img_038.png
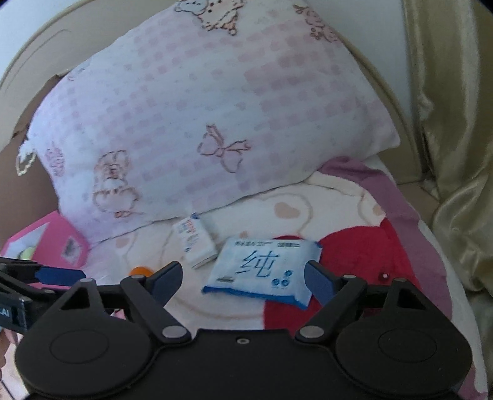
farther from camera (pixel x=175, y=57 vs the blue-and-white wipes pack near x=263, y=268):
Pixel x=175, y=57
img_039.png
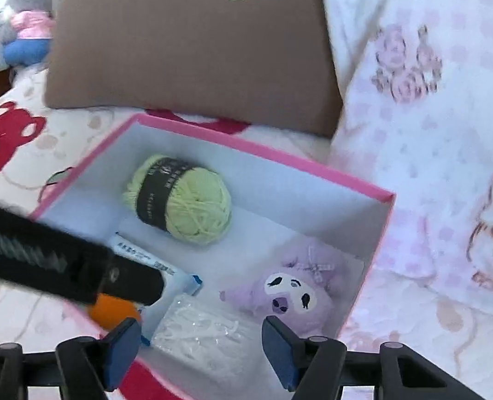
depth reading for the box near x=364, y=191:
26.7 cm
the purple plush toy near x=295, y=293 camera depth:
27.8 cm
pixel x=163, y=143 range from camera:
36.4 cm
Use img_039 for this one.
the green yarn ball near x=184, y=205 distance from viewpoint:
32.4 cm
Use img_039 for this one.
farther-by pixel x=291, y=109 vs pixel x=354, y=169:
9.2 cm
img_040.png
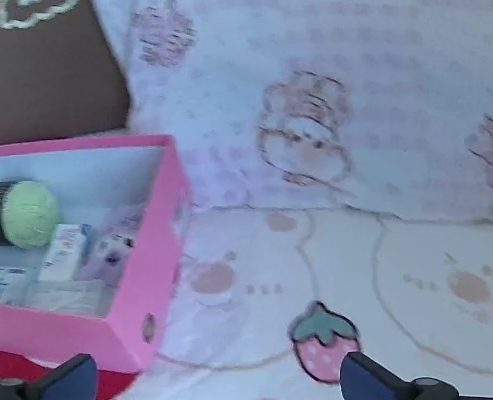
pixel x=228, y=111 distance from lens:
43.5 cm
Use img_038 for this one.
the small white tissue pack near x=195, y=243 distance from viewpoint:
29.5 cm
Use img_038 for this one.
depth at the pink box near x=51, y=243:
29.1 cm
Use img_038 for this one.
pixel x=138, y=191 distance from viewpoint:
34.6 cm
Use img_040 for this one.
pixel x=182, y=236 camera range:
44.2 cm
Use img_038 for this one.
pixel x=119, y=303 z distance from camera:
7.8 cm
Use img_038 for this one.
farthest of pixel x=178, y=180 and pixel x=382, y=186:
Pixel x=178, y=180
